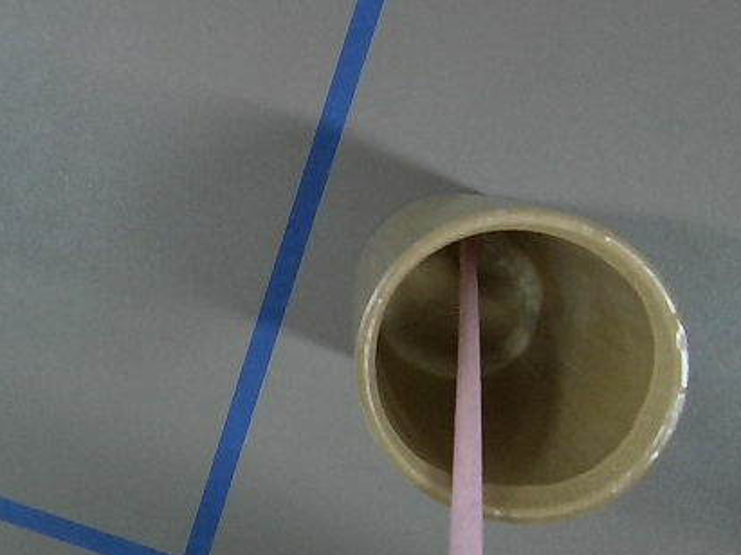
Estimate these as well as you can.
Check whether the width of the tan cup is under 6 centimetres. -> nope
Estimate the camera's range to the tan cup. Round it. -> ~27 centimetres
